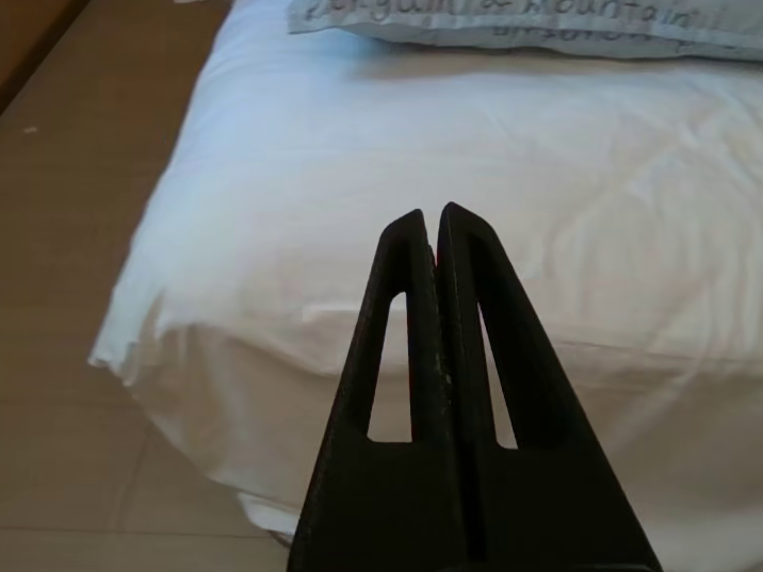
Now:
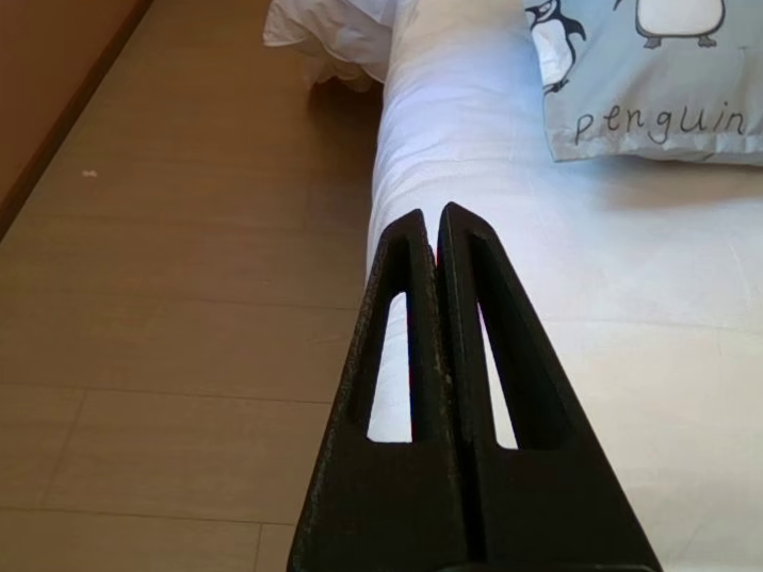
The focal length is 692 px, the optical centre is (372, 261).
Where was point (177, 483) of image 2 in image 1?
[84, 377]
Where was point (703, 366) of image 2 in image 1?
[382, 176]
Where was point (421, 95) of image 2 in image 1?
[245, 12]
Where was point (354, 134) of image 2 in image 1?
hidden
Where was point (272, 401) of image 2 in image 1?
hidden
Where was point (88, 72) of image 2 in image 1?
[34, 42]
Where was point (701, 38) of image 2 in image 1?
out of view
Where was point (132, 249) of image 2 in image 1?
[63, 192]
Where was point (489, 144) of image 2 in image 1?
[280, 40]
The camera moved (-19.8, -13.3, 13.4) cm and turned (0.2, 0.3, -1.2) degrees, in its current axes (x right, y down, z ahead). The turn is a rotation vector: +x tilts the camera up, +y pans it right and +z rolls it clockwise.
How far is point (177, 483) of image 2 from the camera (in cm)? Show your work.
Match in image 1: (84, 377)
Lens distortion: small
Without the rotation = (84, 377) rotated by (-0.2, -0.3, 1.2) degrees = (77, 374)
Parallax in y = 374 - 483 = -109 px
Pixels from centre = 374 - 261 = 113 px
Depth = (focal length * move down - pixels from centre * move ahead) / parallax = (692 * (-13.3) - 113 * 13.4) / (-109) = (-9203.6 - 1514.2) / (-109) = -10717.8 / (-109) = 98.3 cm
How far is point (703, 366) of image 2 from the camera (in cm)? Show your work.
Match in image 1: (382, 176)
Lens distortion: small
Without the rotation = (382, 176) rotated by (-0.2, -0.3, 1.2) degrees = (380, 179)
Parallax in x = 380 - 703 = -323 px
Pixels from centre = 380 - 372 = 8 px
Depth = (focal length * move right - pixels from centre * move ahead) / parallax = (692 * (-19.8) - 8 * 13.4) / (-323) = (-13701.6 - 107.2) / (-323) = -13808.8 / (-323) = 42.8 cm
